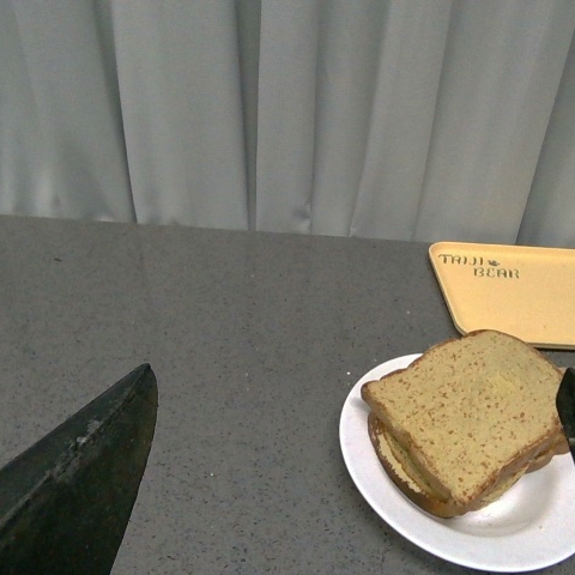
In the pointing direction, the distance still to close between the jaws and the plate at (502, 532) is 12.7 cm.
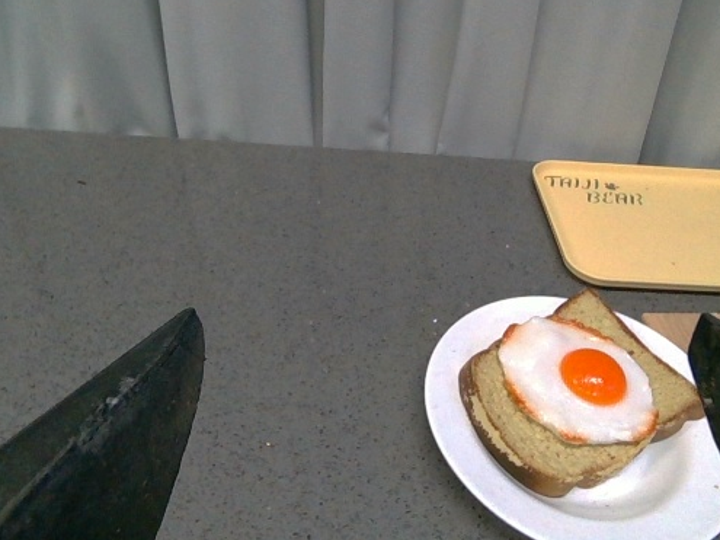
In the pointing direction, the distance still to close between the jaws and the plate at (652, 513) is 12.6 cm.
